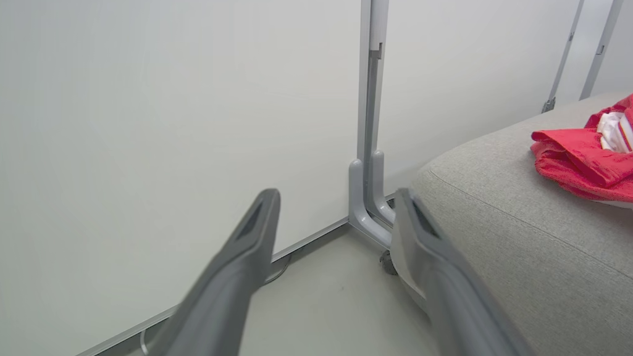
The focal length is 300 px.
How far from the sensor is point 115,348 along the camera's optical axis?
0.615 meters

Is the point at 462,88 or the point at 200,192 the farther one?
the point at 462,88

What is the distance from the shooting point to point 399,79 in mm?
707

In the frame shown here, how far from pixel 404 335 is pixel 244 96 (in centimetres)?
54.6

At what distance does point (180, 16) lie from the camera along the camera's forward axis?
0.420 meters

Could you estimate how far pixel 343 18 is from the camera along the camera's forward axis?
55.8 cm

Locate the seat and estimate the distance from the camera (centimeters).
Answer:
(570, 283), 30.4 centimeters

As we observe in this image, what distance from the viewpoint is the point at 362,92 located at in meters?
0.657

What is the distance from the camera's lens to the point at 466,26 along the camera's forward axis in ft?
2.498

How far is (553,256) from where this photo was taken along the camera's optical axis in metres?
0.321

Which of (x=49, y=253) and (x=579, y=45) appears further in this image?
(x=579, y=45)

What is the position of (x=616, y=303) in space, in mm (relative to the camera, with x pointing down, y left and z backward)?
(129, -306, -269)

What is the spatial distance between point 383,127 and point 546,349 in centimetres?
54.3

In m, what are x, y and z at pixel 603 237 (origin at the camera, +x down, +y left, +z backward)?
(0.068, -0.321, -0.299)

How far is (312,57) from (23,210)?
1.568ft

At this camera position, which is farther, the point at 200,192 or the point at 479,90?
the point at 479,90

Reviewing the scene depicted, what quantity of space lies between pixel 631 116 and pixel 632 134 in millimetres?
25

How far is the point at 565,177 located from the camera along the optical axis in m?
0.342
